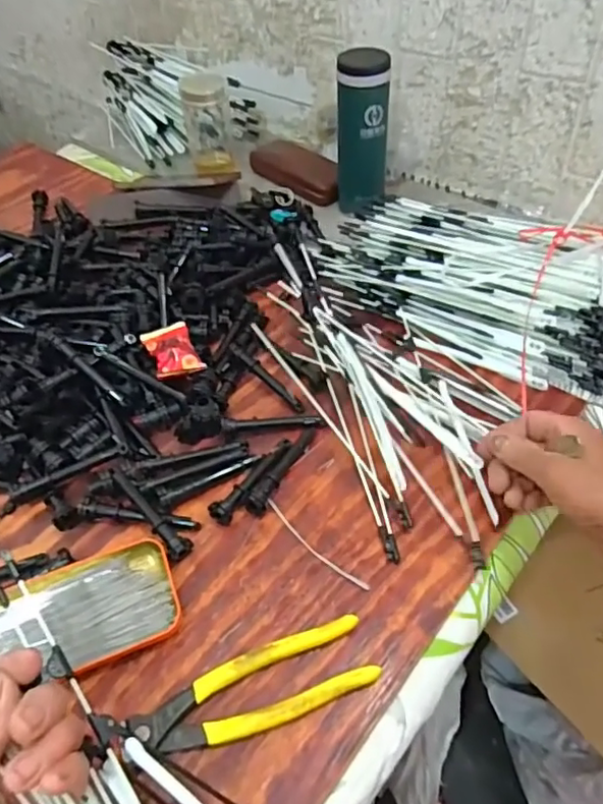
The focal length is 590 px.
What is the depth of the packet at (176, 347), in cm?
56.1
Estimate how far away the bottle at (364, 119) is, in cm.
70.2
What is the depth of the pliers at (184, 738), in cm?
38.6
